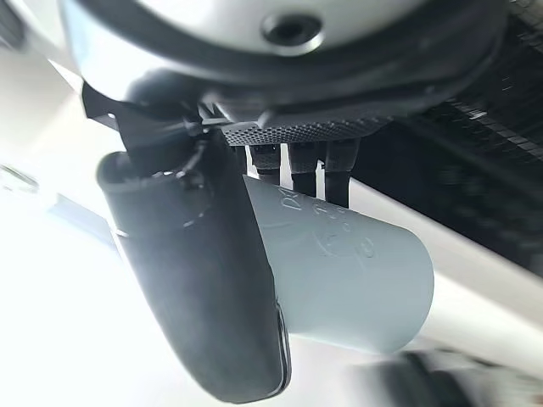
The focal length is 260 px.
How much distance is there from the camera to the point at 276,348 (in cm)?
8.3

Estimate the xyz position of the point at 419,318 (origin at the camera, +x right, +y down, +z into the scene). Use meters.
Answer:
(0.073, 0.052, 0.126)

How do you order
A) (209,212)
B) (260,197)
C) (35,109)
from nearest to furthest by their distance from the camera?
1. (209,212)
2. (260,197)
3. (35,109)

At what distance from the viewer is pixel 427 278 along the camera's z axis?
0.129 m

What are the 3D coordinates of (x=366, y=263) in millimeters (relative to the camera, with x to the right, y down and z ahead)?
(44, 23, 116)

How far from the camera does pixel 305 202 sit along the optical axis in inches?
4.50

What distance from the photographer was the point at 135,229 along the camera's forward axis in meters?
0.059

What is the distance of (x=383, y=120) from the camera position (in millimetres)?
72

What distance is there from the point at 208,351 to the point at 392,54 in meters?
0.082

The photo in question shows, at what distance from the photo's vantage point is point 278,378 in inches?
3.33

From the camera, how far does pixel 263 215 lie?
10.0cm

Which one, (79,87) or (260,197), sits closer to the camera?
(260,197)

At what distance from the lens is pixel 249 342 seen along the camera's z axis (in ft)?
0.247

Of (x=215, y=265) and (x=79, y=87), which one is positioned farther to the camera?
(x=79, y=87)

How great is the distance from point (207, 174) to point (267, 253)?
45mm

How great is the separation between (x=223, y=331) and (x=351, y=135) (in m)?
0.073

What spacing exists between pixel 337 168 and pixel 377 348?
9.3 cm

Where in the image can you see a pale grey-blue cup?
(347, 270)
